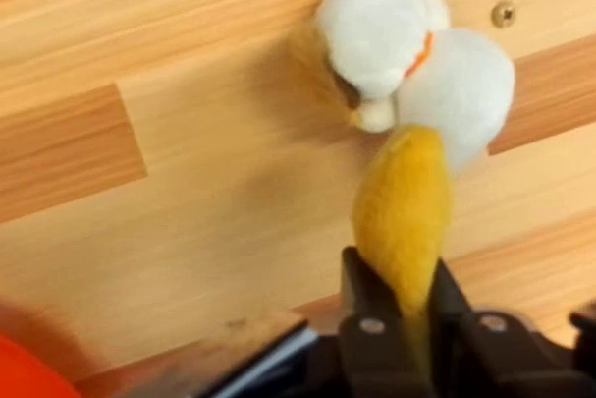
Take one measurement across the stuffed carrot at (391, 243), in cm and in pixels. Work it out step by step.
Physical size ≈ 2.0 cm
Edge pixels: (354, 238), (441, 251)
Size in pixels = √((441 - 354)² + (251 - 238)²) = 88 px
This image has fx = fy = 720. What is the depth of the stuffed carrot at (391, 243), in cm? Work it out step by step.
Depth = focal length × physical size / size in pixels = 720 × 2.0 / 88 = 16.4 cm
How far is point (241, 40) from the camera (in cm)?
21.6
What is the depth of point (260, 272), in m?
0.242
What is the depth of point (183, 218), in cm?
23.1
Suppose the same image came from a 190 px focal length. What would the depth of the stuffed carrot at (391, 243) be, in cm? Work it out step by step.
Depth = focal length × physical size / size in pixels = 190 × 2.0 / 88 = 4.3 cm
